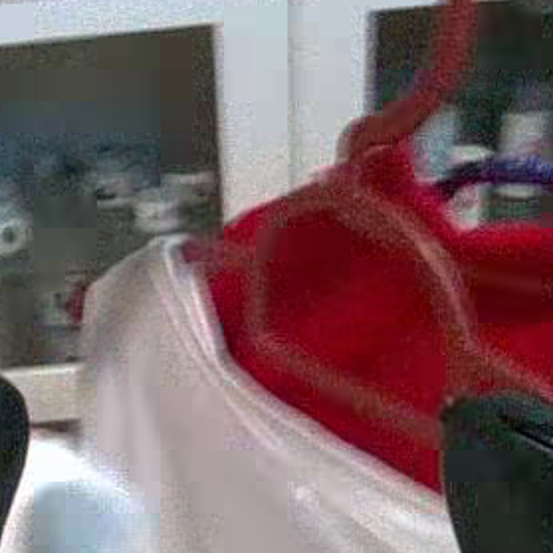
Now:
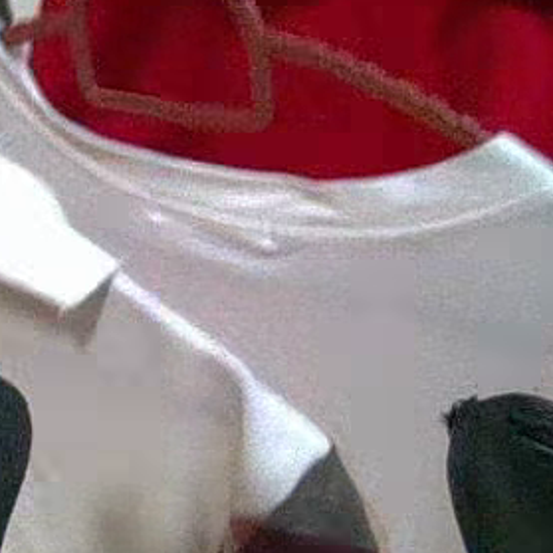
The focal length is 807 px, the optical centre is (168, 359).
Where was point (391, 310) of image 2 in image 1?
out of view
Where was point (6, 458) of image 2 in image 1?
on the gripper
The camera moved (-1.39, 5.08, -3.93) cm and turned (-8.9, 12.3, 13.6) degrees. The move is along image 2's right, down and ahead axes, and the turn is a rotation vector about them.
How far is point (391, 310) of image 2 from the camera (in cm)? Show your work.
In image 1: out of view, so can't triangulate
Estimated depth ≈ 26.3 cm
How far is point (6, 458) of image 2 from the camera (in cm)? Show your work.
In image 1: it moves with the camera, so can't triangulate
Estimated depth ≈ 9.4 cm
